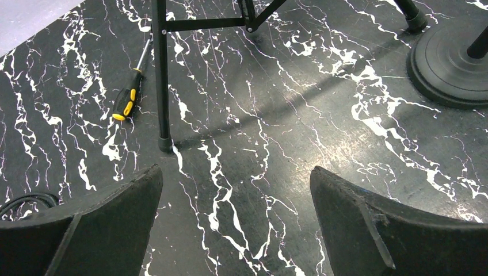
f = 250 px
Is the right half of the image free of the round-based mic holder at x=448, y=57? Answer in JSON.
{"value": "no"}
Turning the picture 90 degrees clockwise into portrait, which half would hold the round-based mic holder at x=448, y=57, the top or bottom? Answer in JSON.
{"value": "bottom"}
